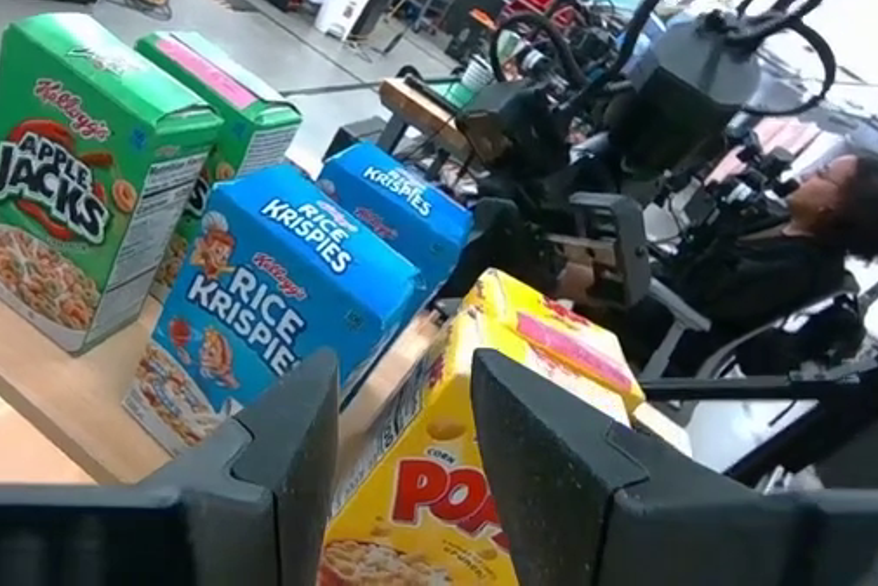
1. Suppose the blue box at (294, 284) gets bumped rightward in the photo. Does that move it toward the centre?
yes
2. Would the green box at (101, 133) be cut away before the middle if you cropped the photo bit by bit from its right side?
no
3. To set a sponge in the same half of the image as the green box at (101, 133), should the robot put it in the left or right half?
left
